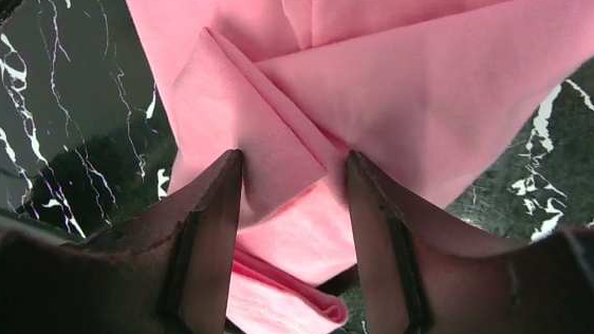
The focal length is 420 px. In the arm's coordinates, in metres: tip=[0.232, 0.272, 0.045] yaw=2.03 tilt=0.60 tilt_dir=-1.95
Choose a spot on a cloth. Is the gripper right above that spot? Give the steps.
Cloth: pixel (389, 2)
Spot straight below the gripper: (293, 160)
Gap right in the picture ~ 0.026 m
Gap up in the picture ~ 0.054 m
Picture right, in the arm's axes = (cos(yaw), sin(yaw)) = (cos(2.03), sin(2.03)) = (-0.443, 0.896)
Picture up, in the arm's axes = (-sin(yaw), cos(yaw)) = (-0.896, -0.443)
Move = gap right * picture right + gap up * picture up = 0.026 * (-0.443, 0.896) + 0.054 * (-0.896, -0.443) = (-0.060, -0.001) m
New position = tip + move = (0.232, 0.272) + (-0.060, -0.001) = (0.172, 0.271) m
Distance to move = sqrt((-0.060)**2 + (-0.001)**2) = 0.060 m
Lined up (within 0.02 m)? 0.060 >= 0.02, so no
